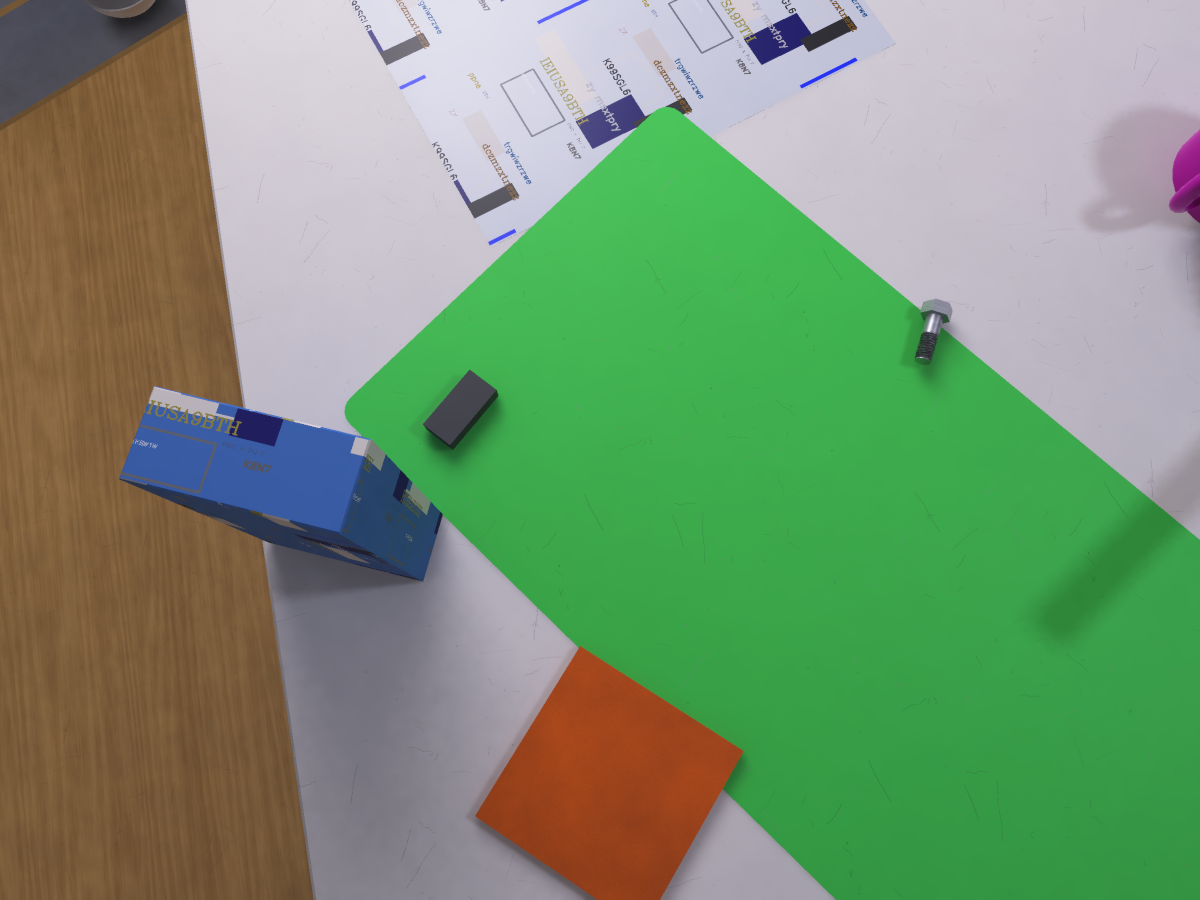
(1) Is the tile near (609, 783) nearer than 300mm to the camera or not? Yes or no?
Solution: no
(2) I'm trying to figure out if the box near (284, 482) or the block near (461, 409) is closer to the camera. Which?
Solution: Closer: the box
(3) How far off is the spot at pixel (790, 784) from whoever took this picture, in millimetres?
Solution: It's 501mm away.
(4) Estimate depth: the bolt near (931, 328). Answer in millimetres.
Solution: About 550mm from the camera.
